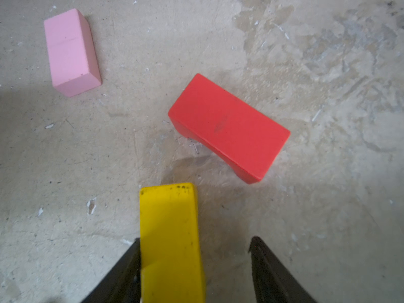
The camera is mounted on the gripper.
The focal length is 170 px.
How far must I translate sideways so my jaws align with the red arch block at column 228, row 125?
right by 0.018 meters

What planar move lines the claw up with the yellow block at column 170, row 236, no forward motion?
left by 0.012 meters / up by 0.016 meters

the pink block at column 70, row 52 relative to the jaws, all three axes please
left by 0.093 meters / up by 0.092 meters / forward by 0.085 meters

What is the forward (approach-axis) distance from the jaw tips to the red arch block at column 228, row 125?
0.024 meters

